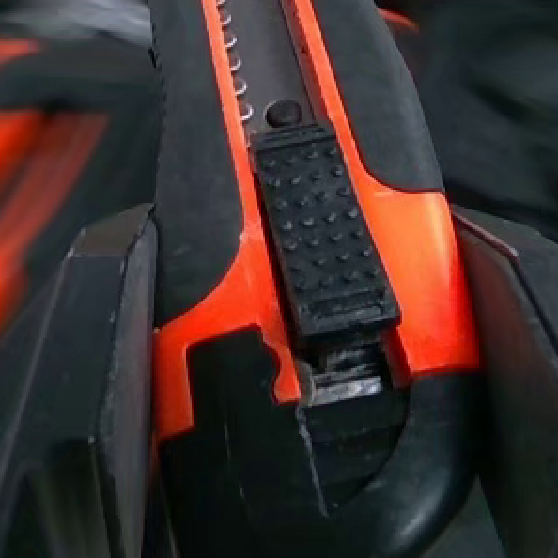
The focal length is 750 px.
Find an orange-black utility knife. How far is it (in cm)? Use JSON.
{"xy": [316, 342], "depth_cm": 8.0}
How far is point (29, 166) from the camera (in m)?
0.221
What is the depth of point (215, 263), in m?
0.088
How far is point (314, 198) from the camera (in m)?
0.092
